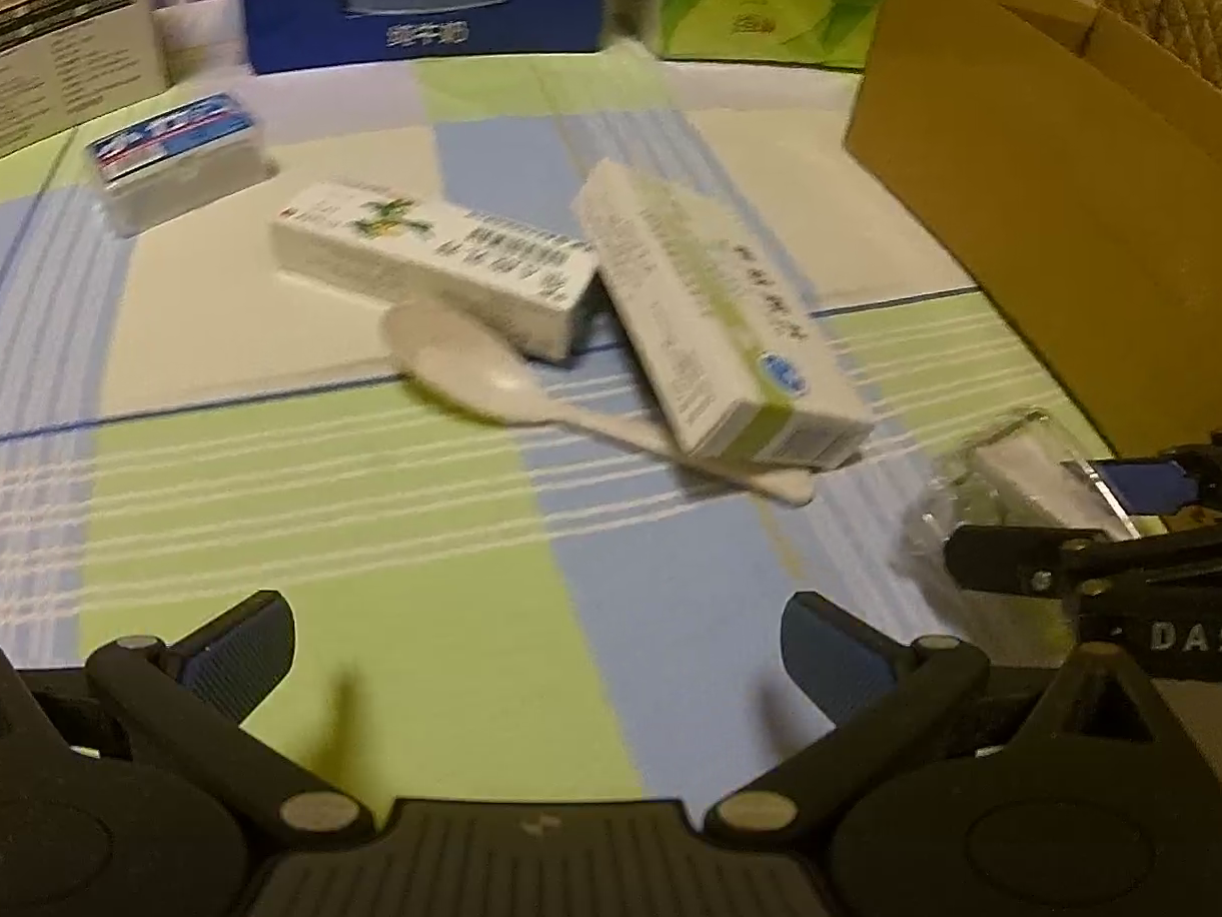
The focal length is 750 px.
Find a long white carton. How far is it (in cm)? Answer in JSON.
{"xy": [436, 259], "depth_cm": 26.3}
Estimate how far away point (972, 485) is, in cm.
18.9
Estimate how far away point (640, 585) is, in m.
0.216
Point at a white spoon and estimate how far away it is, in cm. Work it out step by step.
Pixel: (485, 379)
Edges: (379, 324), (726, 484)
Size in pixels = sqrt((726 - 379)^2 + (484 - 324)^2) = 382 px
True size: about 13.1 cm
Depth = focal length * true size / size in pixels = 750 * 13.1 / 382 = 25.7 cm
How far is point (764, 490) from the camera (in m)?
0.238
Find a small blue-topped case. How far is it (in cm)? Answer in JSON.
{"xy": [180, 168], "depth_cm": 30.2}
